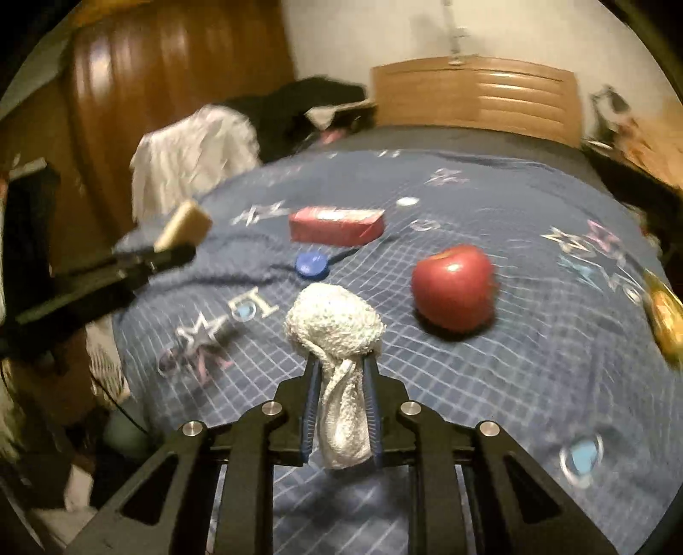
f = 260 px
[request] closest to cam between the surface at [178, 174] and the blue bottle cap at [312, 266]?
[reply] The nearer one is the blue bottle cap at [312, 266].
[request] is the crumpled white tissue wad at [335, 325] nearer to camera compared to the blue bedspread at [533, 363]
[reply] Yes
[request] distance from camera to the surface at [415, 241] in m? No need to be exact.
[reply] That's 0.34m.
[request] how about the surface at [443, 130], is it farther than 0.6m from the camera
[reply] Yes
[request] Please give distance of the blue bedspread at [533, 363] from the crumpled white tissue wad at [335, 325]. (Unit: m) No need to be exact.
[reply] Somewhere around 0.17m.
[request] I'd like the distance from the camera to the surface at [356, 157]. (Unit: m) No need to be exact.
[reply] Close to 0.89m.
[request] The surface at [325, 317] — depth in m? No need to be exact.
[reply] I'd say 0.12m.
